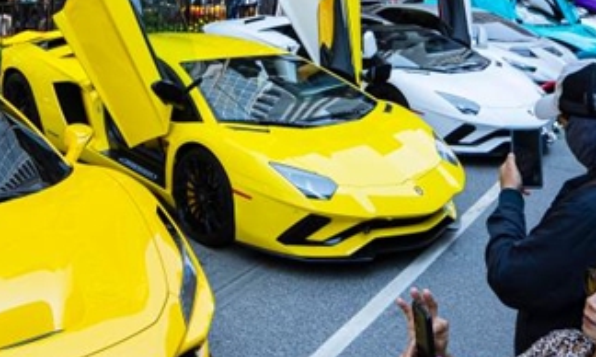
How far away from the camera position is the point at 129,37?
5.95 meters

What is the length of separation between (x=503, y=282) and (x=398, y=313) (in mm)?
2674

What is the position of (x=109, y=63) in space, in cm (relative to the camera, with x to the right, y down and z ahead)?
(-126, -77, 613)

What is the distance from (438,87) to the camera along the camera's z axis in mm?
9298

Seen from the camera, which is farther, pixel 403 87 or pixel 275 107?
pixel 403 87

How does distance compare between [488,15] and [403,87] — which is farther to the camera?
[488,15]

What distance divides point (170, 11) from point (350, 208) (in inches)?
301

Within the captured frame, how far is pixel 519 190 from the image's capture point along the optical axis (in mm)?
2944

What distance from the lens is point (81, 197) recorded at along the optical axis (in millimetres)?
4305

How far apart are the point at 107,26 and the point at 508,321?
319cm

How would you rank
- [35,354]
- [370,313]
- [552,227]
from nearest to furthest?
[552,227]
[35,354]
[370,313]

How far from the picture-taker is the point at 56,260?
146 inches

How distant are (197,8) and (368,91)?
541cm

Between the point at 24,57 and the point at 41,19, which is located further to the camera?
the point at 41,19

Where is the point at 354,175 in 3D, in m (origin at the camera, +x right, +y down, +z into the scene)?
(0.37, -0.01, 5.92)

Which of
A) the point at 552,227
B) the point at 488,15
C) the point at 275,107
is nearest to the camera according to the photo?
the point at 552,227

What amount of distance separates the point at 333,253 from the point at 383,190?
1.80 feet

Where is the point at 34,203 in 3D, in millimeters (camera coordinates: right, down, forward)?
(-1202, 117, 4146)

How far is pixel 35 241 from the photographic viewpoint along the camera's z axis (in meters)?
3.80

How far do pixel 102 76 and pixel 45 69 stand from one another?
142cm

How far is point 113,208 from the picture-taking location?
4.26m

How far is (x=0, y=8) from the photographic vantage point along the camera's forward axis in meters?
9.77

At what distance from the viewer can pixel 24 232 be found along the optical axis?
386 cm
